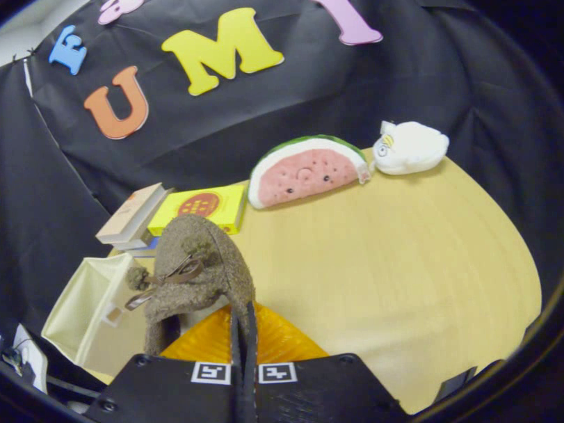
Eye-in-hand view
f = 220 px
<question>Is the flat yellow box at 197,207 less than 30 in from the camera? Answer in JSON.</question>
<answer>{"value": true}</answer>
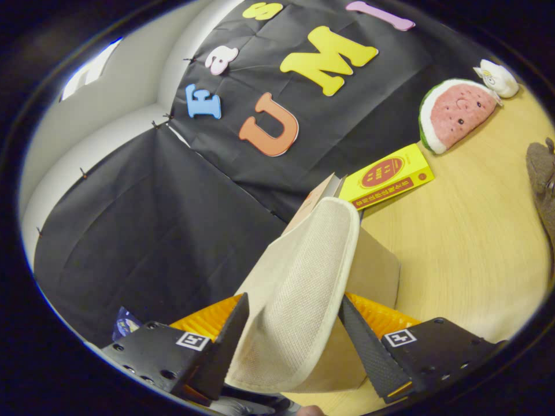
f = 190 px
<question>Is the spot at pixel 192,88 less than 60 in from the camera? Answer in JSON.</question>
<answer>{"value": true}</answer>
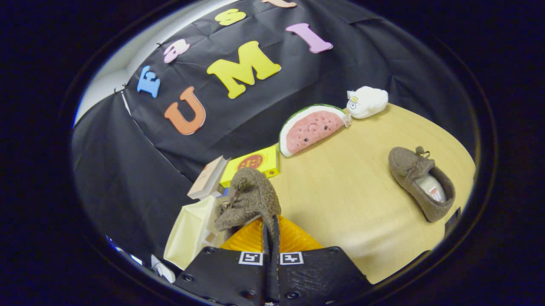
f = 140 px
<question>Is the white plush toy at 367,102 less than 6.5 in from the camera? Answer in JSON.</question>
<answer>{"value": false}</answer>
